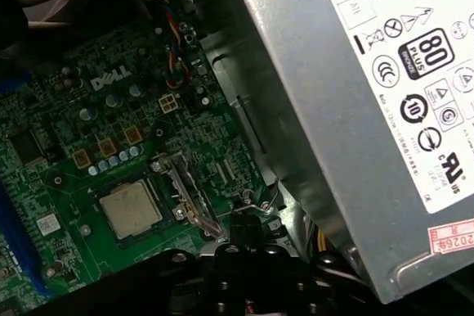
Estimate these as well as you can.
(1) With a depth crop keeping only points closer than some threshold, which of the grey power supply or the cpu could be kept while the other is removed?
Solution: The grey power supply.
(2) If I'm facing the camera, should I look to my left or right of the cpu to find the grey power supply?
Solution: Left.
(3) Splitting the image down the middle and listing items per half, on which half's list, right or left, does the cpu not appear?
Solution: Right.
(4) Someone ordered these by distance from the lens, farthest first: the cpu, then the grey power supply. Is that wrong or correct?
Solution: Correct.
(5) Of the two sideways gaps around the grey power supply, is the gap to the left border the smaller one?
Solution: No.
